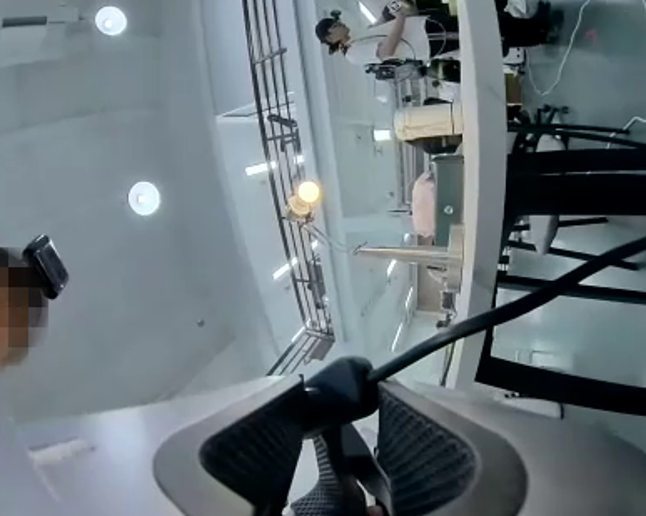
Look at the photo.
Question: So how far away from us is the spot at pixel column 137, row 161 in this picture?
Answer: 399.2 centimeters

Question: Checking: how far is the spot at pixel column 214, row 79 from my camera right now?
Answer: 397.3 centimeters

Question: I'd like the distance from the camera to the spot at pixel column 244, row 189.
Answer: 605.6 centimeters

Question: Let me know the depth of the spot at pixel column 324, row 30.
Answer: 158.7 centimeters

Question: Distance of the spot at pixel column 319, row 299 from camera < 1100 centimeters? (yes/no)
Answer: yes

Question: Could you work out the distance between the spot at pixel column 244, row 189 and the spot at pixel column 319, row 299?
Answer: 326.7 centimeters

